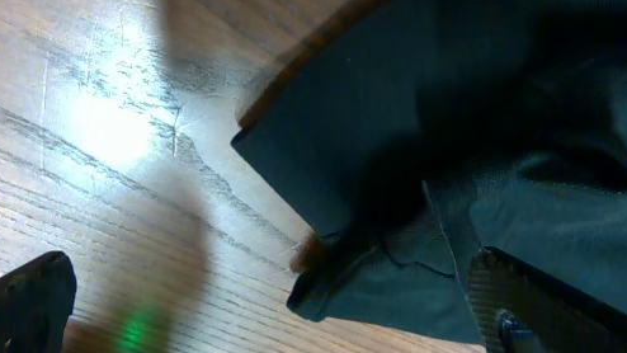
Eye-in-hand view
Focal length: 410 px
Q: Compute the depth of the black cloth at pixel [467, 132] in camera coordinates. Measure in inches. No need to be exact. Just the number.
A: 7
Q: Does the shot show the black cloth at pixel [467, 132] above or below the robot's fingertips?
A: above
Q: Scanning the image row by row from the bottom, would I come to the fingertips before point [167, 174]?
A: yes
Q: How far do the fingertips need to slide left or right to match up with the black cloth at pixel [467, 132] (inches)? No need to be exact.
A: right: 3
